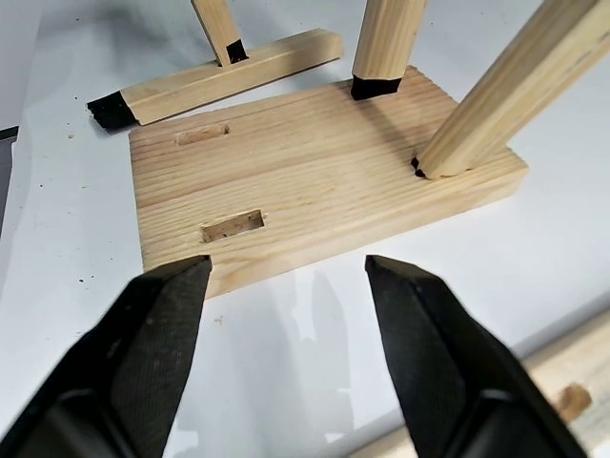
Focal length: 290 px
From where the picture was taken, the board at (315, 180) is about 17.5 cm away.
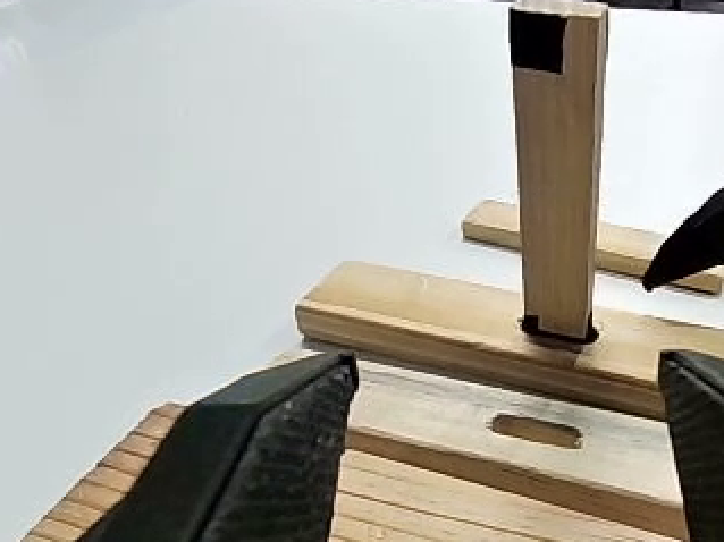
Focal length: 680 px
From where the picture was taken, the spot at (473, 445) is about 21.8 cm away.
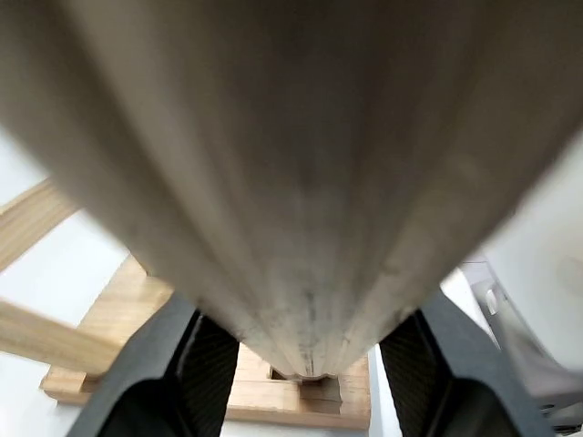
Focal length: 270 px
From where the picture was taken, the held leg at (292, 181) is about 3.5 cm away.
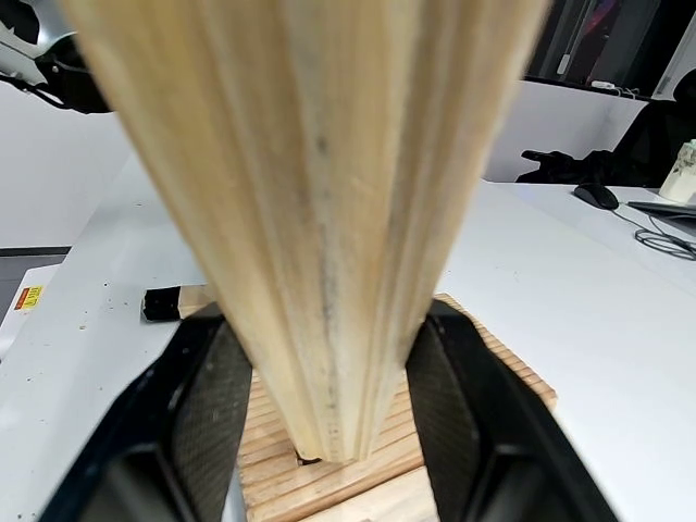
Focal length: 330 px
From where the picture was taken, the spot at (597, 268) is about 47.2 cm away.
